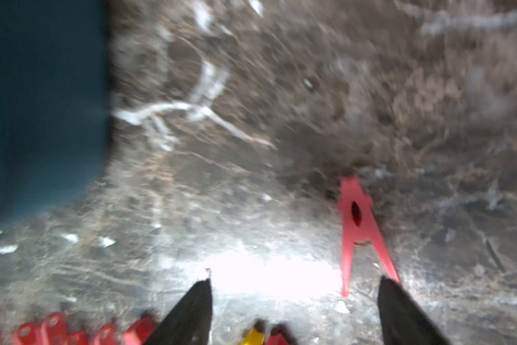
Should the end effector go left or right so it's aligned with the red clothespin located at (x=358, y=220)? Answer: right
